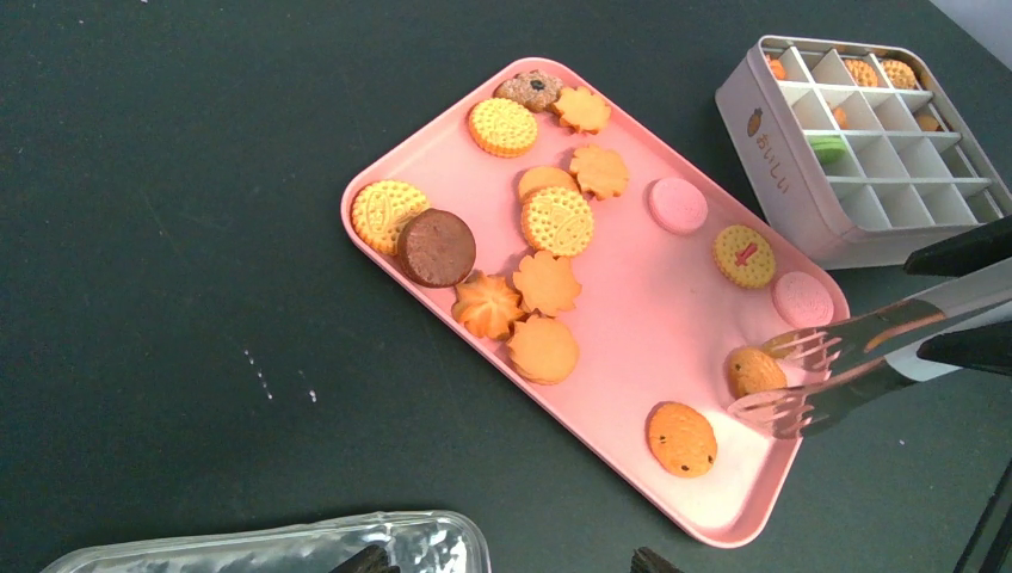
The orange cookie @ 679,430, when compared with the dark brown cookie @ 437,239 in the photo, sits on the right.
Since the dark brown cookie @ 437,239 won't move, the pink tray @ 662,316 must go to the left in the image to meet it.
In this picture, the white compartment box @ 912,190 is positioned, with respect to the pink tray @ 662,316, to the right.
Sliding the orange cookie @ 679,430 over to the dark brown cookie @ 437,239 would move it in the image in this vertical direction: up.
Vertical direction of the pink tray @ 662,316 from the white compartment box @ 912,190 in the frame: down
